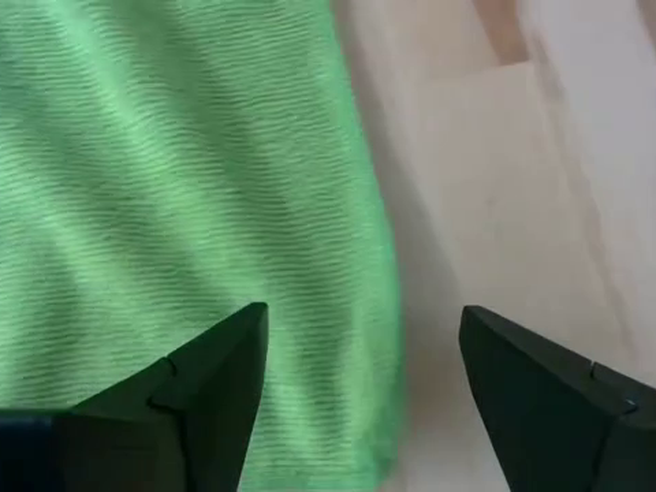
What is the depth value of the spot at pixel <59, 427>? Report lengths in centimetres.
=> 3.4
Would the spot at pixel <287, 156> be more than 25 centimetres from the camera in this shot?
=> no
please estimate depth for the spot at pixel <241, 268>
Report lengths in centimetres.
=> 13.8
